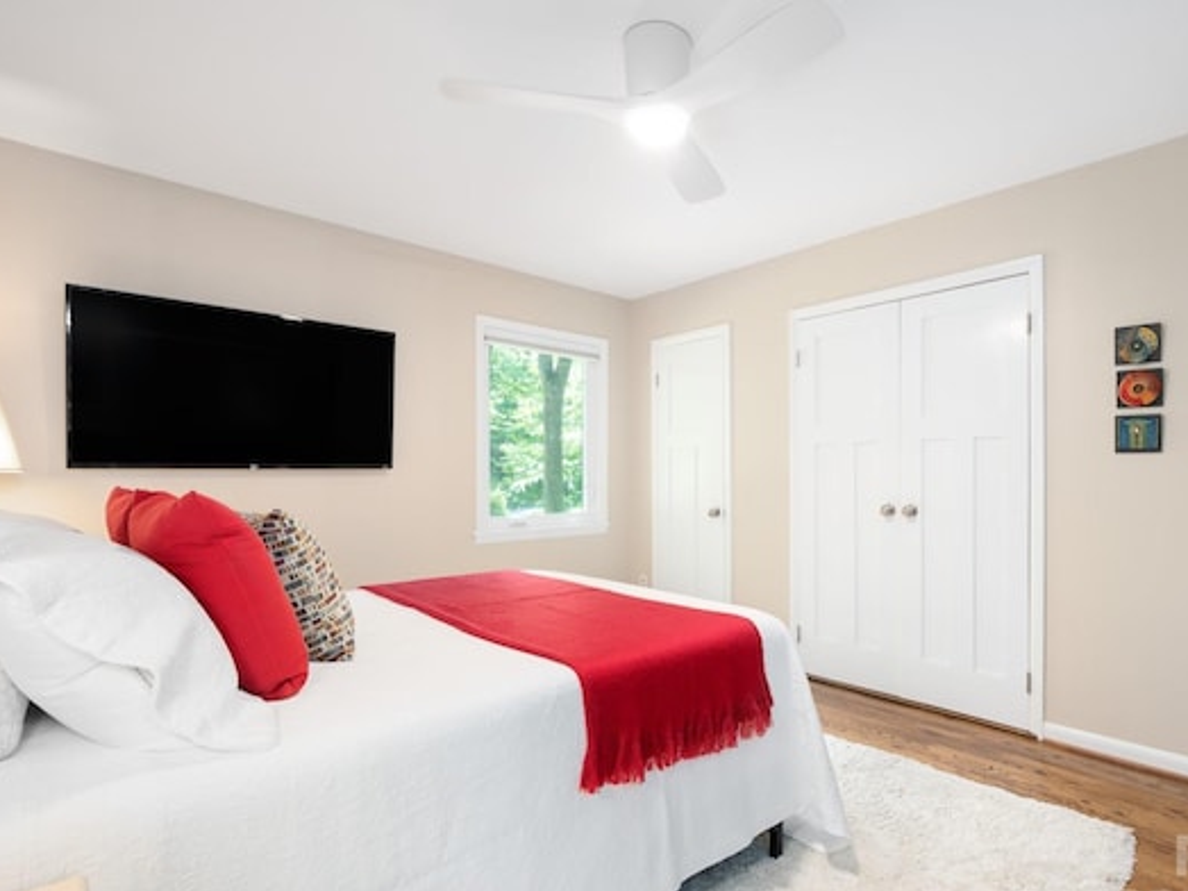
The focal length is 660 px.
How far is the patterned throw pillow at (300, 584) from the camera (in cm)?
160.3
